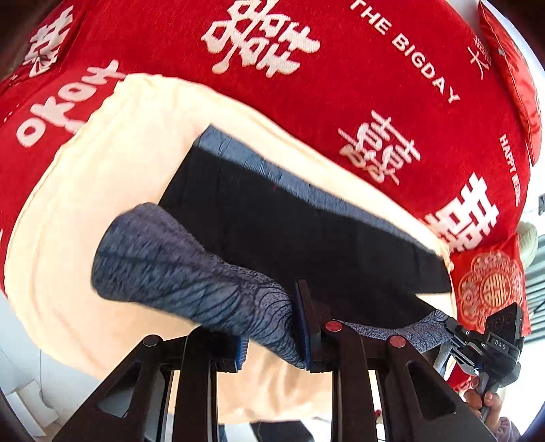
[request] Which is at less depth: the cream blanket at column 102, row 190 or the pants at column 273, row 218?
[reply] The cream blanket.
[request] Depth of the red bedspread at column 341, row 68 from the viewer?
[reply] About 28.3 centimeters.
[request] Is the gap between the camera and point column 352, row 156 smaller than 88 centimeters? Reply YES or NO.
[reply] YES.
[request] What's the distance from my viewpoint to point column 232, row 151?
[reply] About 28.8 centimeters.
[request] Estimate how far from the lens point column 130, row 320 is.
[reply] About 17.5 centimeters.
[request] How far is the cream blanket at column 102, row 190 located from the red bedspread at column 341, row 68?
[reply] About 42.5 centimeters.
